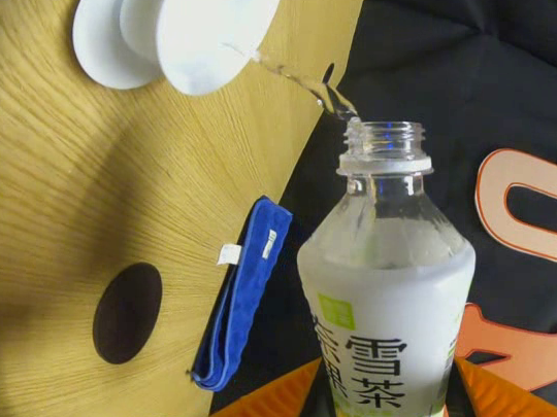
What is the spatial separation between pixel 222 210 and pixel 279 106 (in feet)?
0.63

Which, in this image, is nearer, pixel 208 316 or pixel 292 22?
pixel 292 22

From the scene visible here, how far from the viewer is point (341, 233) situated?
8.7 centimetres

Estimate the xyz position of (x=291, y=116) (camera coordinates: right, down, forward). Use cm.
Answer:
(1.5, -17.7, 55.1)

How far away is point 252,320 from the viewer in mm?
530

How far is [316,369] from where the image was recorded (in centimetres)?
12.4

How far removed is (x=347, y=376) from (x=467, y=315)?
47.3 centimetres

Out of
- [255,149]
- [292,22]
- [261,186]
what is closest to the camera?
[292,22]

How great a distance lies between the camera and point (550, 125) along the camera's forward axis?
22.70 inches

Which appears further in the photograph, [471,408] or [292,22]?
[292,22]

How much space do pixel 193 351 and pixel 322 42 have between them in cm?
61.0

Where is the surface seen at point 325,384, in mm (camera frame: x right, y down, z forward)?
(13, 79, 114)

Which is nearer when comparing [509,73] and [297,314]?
[297,314]

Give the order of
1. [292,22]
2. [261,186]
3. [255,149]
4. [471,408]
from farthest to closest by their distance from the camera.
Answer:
[261,186]
[255,149]
[292,22]
[471,408]

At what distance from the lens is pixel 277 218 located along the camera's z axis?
23.17 inches

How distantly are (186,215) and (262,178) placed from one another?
223 mm

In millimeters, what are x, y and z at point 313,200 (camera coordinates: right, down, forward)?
(62, -17, 596)

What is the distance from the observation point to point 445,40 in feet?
2.12

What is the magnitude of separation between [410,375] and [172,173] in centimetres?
27.0

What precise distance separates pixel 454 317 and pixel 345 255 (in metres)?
0.04

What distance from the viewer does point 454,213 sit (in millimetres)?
528

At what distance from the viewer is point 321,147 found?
629 mm

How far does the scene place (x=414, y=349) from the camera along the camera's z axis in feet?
0.25
